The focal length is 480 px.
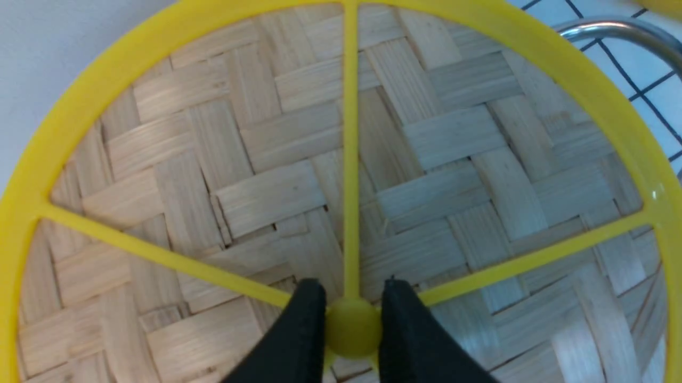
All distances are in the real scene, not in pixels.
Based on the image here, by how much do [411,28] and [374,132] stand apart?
31mm

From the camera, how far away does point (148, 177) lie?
0.115 meters

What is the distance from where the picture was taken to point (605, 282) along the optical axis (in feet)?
0.375

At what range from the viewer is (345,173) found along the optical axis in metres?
0.117

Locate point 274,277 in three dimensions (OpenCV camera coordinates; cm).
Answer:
(-1.6, 1.9, 11.1)

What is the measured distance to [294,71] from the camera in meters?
0.122

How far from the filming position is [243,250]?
4.42 inches

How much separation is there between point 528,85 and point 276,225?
2.93 inches

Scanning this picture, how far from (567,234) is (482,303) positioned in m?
0.028

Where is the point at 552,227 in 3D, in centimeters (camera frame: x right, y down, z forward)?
(5.1, 0.7, 11.7)

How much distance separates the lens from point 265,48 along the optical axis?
12.4 cm

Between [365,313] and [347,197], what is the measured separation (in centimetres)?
2.8

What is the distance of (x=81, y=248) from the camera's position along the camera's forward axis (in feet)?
0.369

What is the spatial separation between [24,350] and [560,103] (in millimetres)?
144

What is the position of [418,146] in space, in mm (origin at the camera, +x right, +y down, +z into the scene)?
(19, -13, 119)

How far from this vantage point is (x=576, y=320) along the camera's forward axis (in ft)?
0.360

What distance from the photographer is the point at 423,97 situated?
4.81 inches

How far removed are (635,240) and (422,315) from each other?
61 mm
